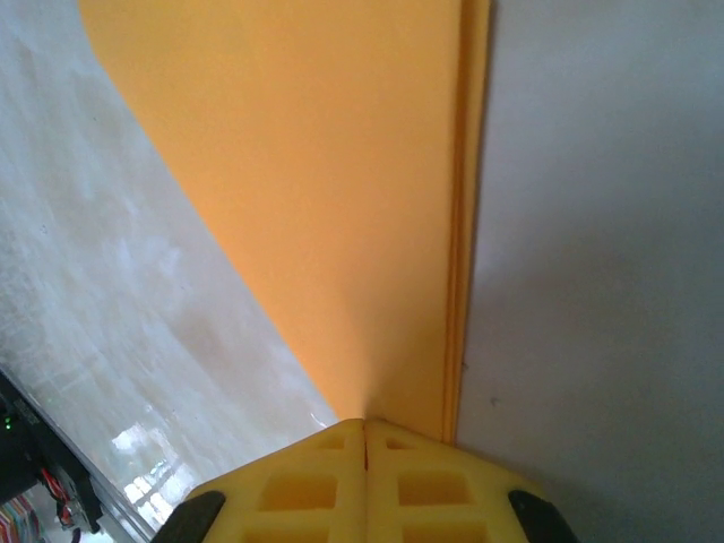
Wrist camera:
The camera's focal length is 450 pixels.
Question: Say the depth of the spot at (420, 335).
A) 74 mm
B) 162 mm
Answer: A

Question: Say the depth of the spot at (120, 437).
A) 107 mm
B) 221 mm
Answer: B

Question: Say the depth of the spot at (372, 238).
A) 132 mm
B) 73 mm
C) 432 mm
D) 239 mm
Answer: B

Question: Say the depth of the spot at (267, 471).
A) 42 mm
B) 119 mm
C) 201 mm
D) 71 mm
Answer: D

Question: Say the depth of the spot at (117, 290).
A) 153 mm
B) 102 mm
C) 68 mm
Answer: A

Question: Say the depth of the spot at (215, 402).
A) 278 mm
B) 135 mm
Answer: B

